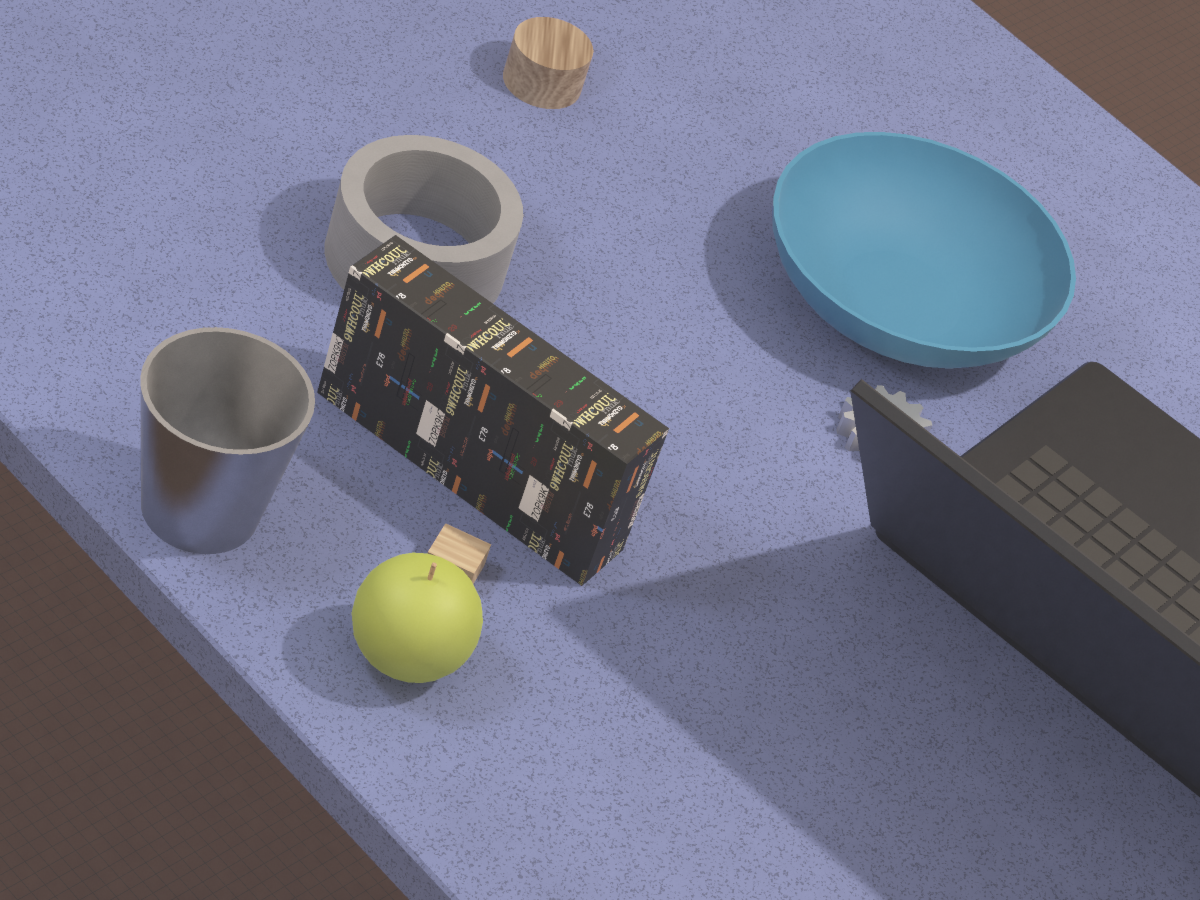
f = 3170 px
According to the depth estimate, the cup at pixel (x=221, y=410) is 5 feet from the camera.
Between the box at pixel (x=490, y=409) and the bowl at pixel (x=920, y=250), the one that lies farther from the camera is the bowl.
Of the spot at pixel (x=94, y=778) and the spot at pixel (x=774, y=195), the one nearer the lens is the spot at pixel (x=774, y=195).
